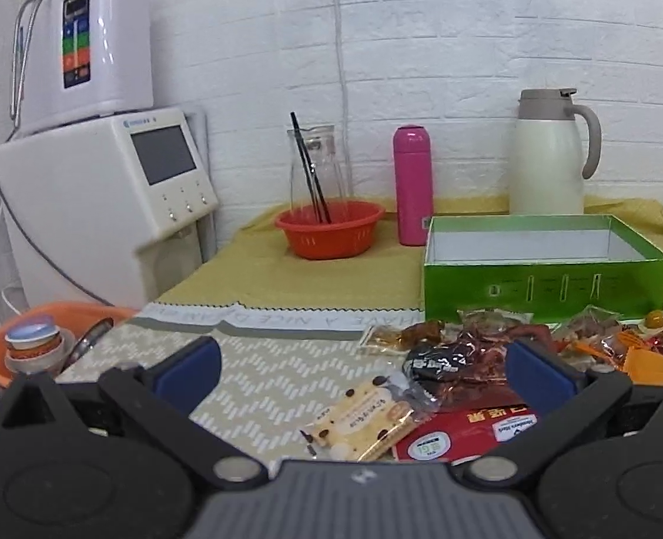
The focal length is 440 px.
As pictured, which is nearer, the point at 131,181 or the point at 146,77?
the point at 131,181

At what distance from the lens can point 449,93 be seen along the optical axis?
2.352 ft

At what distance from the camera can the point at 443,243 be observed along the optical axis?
0.633m

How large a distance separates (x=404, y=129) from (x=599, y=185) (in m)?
0.393

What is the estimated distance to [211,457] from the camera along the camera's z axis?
0.065 metres

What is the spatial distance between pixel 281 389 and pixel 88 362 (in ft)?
0.770

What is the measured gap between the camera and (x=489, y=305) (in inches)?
17.18

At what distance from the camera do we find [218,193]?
2.930 ft

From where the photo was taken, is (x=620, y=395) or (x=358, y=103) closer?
(x=620, y=395)

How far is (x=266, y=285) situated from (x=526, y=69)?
0.579m

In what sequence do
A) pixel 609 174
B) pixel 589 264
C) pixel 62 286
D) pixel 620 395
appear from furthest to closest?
pixel 62 286 > pixel 609 174 > pixel 589 264 > pixel 620 395

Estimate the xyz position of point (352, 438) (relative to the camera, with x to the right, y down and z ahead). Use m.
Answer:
(0.013, 0.118, 0.289)

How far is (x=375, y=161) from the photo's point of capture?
79.4 cm

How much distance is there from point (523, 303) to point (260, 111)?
24.40 inches

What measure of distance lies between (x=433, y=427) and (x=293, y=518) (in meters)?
0.257

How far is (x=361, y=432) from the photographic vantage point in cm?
28.9

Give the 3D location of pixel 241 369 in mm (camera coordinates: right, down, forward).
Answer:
(-89, 98, 416)

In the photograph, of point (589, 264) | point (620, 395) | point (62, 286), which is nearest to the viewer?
point (620, 395)

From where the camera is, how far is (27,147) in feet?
2.245

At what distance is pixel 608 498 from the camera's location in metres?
0.047

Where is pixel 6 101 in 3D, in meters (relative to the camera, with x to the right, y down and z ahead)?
(-0.722, -0.342, 0.709)

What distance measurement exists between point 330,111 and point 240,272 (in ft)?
1.131

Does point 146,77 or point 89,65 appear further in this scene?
point 146,77
